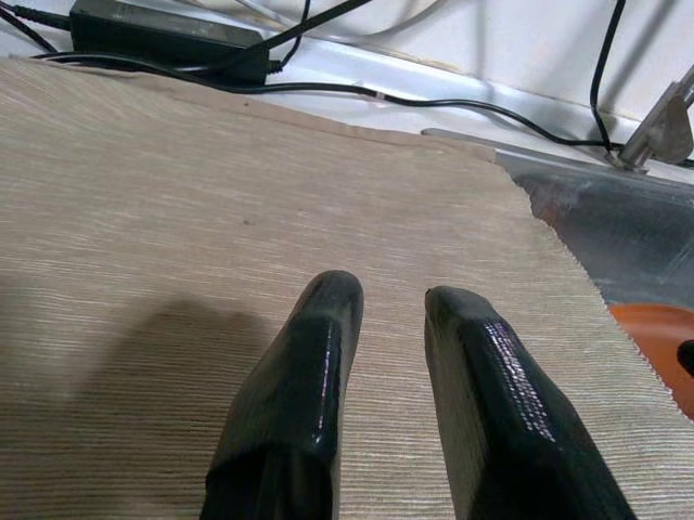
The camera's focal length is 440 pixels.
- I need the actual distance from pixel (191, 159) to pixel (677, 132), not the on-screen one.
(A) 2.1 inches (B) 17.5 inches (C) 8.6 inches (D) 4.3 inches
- B
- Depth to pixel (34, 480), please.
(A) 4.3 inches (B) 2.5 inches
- A
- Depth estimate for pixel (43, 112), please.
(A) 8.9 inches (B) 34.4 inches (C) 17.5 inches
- A
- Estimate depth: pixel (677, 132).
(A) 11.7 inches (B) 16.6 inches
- B
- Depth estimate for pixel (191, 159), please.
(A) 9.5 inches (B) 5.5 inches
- A
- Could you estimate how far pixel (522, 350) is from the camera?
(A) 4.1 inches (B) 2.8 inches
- B
